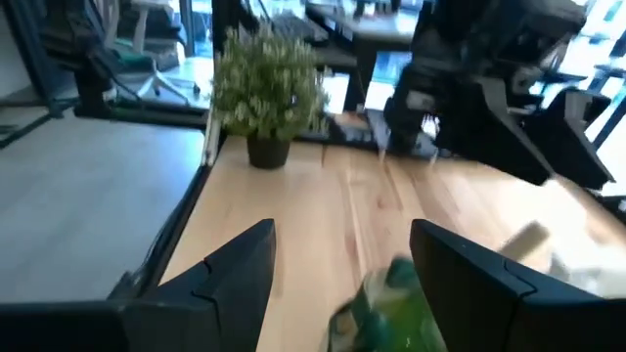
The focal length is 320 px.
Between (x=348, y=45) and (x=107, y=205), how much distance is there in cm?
135.5

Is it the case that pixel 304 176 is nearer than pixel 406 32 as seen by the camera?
Yes

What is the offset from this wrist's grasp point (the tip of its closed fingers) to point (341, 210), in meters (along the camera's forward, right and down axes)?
(0.373, 0.023, 0.033)

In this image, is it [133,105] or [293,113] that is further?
[133,105]

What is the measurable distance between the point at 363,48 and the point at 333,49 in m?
0.110

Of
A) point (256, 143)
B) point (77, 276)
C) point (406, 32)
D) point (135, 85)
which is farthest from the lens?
point (135, 85)

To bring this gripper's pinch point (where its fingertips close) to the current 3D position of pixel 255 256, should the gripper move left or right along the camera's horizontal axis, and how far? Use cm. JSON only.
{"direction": "left", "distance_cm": 2.7}

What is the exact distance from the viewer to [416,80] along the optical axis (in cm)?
22.3

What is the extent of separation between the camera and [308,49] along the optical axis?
0.447 m

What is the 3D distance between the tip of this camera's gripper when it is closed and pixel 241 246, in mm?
41

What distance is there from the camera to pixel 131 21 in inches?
82.41

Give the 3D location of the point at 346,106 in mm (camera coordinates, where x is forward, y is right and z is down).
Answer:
(1086, 93, -242)

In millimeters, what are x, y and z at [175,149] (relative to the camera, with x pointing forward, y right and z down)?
(1994, -908, -176)

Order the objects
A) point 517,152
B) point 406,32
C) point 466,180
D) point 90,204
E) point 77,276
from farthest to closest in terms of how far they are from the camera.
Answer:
point 90,204 > point 77,276 > point 406,32 > point 466,180 > point 517,152

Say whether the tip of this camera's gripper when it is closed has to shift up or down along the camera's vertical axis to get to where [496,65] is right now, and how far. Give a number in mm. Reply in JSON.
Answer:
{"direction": "up", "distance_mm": 98}

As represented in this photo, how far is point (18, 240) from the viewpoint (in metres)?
1.296

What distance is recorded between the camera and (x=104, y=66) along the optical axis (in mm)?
564

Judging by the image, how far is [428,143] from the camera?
661 mm

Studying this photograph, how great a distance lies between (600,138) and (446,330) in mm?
3695

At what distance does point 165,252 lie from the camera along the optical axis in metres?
0.372

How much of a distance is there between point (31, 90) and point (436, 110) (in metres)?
3.148

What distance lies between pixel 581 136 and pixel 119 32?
8.940ft

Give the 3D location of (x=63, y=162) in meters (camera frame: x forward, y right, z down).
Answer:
(1.737, -1.419, -0.078)

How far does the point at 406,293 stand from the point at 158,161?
1.951 m

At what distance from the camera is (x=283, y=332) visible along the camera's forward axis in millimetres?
314

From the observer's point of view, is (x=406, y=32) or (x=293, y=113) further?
(x=406, y=32)

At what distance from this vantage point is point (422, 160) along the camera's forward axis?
2.104 feet
